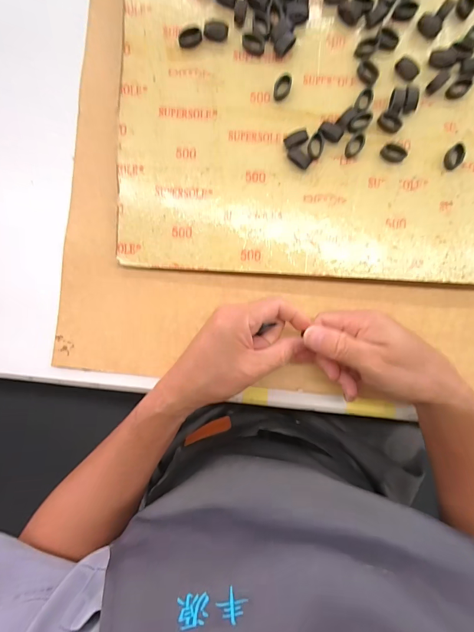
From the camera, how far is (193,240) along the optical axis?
319mm

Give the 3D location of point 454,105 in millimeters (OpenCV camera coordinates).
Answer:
(200, -193, 311)

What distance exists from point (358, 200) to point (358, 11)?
0.531 feet

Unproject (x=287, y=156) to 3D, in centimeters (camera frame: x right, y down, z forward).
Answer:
(4.6, -14.6, 31.0)

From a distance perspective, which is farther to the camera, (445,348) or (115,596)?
(445,348)

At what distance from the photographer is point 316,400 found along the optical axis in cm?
33.5

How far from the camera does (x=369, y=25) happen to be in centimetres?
30.5

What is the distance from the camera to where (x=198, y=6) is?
311mm

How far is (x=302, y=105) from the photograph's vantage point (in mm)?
313

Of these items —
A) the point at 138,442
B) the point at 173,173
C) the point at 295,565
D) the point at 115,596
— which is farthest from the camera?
the point at 173,173

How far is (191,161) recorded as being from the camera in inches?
12.42

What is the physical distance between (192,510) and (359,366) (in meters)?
0.18

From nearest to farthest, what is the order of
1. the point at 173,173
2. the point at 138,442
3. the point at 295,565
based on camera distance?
the point at 295,565
the point at 138,442
the point at 173,173

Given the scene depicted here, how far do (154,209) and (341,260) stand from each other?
180 millimetres

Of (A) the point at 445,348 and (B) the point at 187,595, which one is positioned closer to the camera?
(B) the point at 187,595

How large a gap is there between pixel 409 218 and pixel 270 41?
203 millimetres

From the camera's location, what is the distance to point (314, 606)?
0.19 m

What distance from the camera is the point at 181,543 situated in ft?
0.77

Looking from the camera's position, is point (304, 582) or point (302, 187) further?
point (302, 187)

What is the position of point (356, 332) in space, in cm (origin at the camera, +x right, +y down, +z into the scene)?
(9.7, 1.3, 27.6)

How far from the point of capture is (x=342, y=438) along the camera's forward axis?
450 mm

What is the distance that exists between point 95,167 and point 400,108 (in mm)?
287

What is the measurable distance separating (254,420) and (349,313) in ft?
0.77
